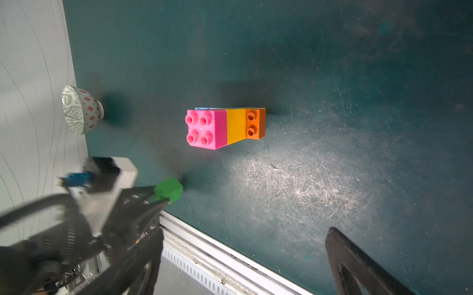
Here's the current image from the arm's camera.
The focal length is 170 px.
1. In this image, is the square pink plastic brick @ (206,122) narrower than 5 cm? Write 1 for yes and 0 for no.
1
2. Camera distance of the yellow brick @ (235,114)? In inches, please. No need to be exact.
The yellow brick @ (235,114) sits about 7 in away.
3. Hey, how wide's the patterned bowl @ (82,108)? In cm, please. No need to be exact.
11 cm or so.
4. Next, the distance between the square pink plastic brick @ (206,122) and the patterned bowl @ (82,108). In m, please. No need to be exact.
Looks like 0.44 m.
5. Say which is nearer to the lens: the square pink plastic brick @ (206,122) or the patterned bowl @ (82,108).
The square pink plastic brick is closest.
